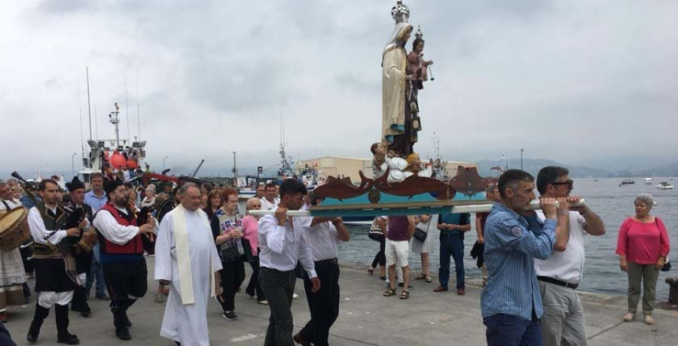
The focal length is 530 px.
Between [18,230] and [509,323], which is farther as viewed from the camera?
[18,230]

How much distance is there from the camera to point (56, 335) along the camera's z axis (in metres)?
6.61

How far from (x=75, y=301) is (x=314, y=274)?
4221 millimetres

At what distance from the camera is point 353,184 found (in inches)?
176

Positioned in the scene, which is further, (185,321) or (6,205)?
(6,205)

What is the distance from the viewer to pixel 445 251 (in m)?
9.27

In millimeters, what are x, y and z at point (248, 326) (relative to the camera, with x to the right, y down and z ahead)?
(-1209, 2069, 7078)

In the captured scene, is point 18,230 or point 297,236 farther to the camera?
point 18,230

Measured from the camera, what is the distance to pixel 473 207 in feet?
12.0

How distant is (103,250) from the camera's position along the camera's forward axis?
6305 millimetres

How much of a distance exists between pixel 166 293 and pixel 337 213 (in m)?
5.78

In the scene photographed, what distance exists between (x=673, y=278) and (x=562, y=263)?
536 centimetres

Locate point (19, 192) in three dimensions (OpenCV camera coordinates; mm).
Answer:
(-7329, 440, 12078)

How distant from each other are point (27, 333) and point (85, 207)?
1704mm

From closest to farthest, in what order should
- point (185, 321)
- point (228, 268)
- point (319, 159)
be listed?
point (185, 321) → point (228, 268) → point (319, 159)

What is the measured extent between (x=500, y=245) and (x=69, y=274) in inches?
205

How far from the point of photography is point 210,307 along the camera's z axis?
8.25m

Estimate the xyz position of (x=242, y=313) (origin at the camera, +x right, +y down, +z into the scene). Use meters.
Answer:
(-1.43, 2.09, 7.83)

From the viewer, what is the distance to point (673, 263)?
19188 millimetres

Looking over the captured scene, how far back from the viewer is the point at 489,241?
376 cm

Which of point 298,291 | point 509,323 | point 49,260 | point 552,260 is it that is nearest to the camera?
point 509,323

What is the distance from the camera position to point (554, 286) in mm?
4246

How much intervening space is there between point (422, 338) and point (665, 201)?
241 ft
